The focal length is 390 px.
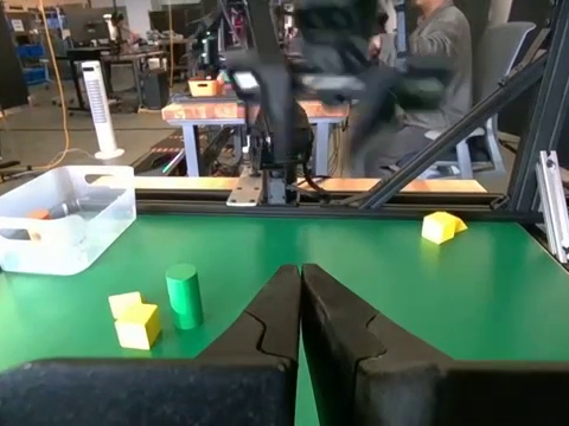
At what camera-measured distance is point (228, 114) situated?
1584mm

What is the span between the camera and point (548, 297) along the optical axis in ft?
1.374

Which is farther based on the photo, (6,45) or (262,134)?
(6,45)

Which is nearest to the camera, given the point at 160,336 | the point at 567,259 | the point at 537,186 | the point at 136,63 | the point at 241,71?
the point at 241,71

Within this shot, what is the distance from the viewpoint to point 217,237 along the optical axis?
21.52 inches

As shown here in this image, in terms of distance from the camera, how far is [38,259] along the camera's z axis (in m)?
0.453

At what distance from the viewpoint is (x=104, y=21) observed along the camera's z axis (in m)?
4.438

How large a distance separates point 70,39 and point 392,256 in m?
5.160

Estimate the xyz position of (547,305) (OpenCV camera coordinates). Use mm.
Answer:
(272, 97, 407)

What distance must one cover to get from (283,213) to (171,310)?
252 millimetres

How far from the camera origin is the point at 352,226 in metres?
0.571

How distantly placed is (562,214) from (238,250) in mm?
422

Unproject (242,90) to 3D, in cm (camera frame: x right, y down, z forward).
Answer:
(-4.0, -11.5, 35.9)

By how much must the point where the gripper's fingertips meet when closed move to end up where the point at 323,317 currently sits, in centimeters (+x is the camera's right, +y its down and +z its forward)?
(0.3, 0.1, -3.1)

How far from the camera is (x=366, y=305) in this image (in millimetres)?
79

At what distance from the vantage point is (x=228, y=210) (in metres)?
0.607

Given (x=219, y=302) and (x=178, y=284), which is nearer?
(x=178, y=284)

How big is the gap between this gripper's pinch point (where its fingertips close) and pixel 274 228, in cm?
45.8

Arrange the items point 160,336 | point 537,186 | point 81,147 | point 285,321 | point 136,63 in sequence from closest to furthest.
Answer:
1. point 285,321
2. point 160,336
3. point 537,186
4. point 81,147
5. point 136,63

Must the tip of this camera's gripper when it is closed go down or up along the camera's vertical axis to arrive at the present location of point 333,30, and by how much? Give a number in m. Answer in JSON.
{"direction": "up", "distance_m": 0.163}

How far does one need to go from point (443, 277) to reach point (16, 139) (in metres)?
4.803

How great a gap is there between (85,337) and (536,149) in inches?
23.69

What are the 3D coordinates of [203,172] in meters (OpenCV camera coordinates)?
(-0.381, -0.190, 1.778)

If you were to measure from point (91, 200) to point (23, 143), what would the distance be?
412.1 cm

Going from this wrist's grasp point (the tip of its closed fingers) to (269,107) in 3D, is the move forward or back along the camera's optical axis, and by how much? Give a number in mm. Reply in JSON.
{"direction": "forward", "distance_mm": 233}

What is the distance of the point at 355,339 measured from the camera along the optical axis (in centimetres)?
6.5
